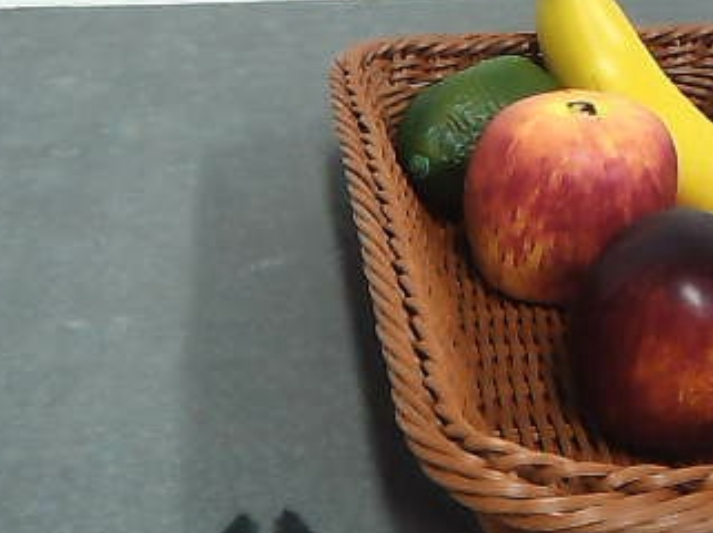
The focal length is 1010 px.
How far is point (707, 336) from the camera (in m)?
0.263
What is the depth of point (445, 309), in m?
0.338
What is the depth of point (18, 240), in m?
0.429
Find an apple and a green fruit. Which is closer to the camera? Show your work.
Apple: pixel (569, 165), depth: about 32.2 cm
Green fruit: pixel (440, 127), depth: about 38.9 cm
Compare the depths: 32.2 < 38.9
Answer: apple
